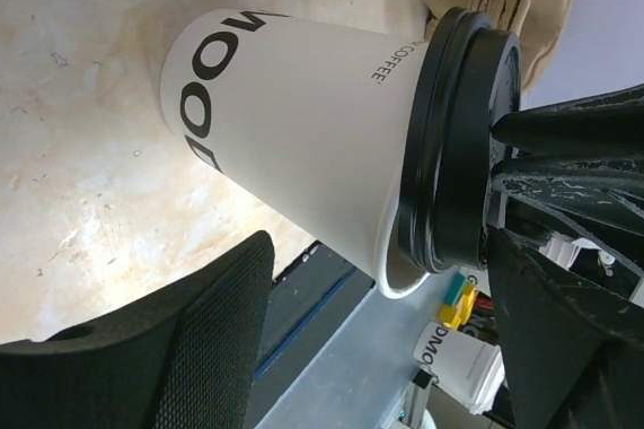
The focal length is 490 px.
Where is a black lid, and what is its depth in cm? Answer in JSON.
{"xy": [469, 76], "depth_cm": 13.1}
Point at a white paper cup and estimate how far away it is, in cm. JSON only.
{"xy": [287, 92], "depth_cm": 15.1}
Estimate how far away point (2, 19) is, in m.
0.131
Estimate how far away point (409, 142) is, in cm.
13.1
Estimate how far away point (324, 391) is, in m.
0.457
